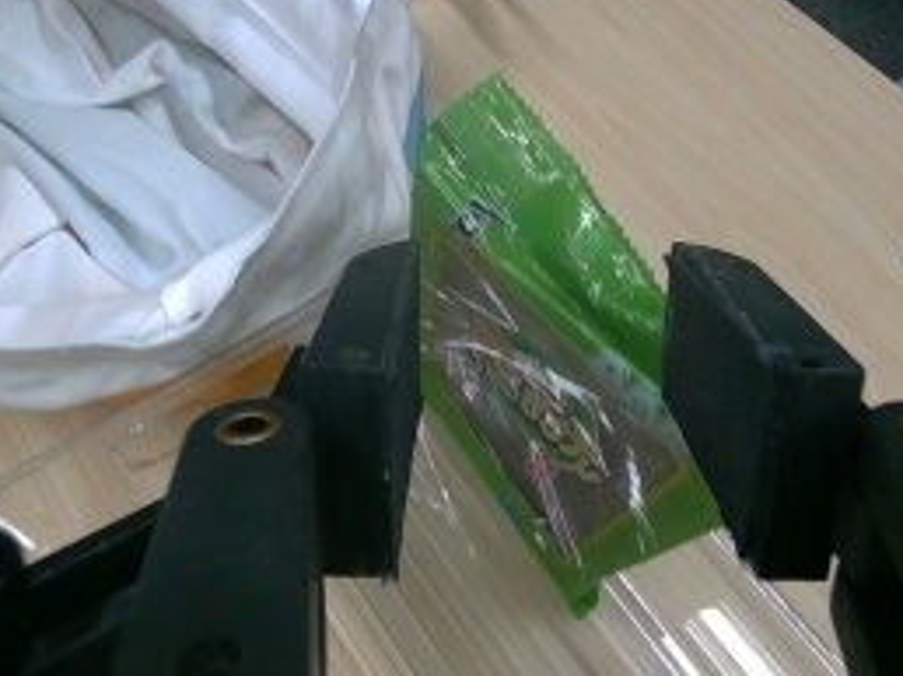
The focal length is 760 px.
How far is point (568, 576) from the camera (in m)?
0.24
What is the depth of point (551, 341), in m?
0.17
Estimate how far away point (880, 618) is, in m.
0.07
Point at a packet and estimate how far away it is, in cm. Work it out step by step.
Pixel: (526, 362)
Edge pixels: (421, 172), (684, 539)
Size in pixels = √((684 - 421)² + (539 - 172)²) = 452 px
True size ≈ 10.8 cm
Distance from the camera = focal length × true size / size in pixels = 760 × 10.8 / 452 = 18.2 cm
